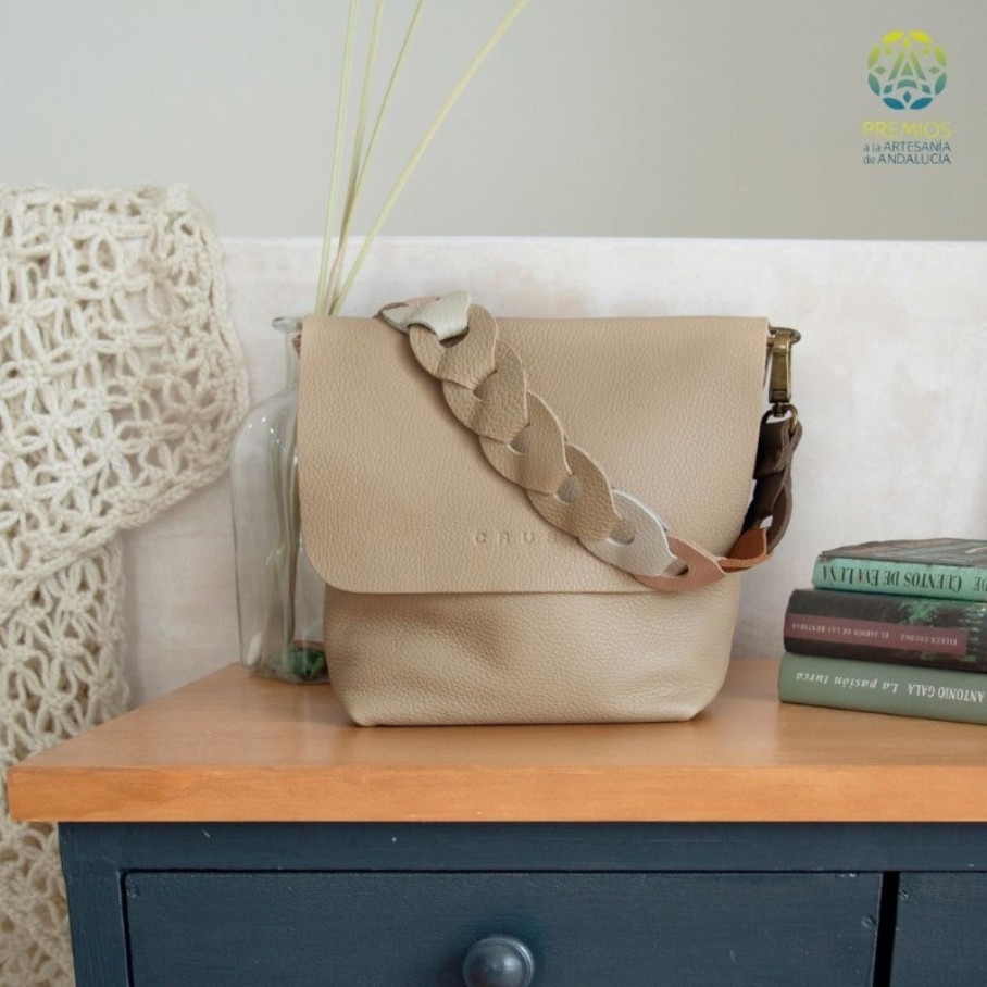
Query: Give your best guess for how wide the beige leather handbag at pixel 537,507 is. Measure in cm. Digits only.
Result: 25.2
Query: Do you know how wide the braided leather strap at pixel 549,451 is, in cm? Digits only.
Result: 3.6
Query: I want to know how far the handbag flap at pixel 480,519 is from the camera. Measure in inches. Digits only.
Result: 27.6
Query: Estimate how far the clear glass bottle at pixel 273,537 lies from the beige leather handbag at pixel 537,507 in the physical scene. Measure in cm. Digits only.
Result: 21.1
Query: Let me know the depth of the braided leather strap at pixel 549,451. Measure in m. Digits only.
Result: 0.696
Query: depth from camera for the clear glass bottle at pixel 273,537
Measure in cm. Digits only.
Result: 83.9
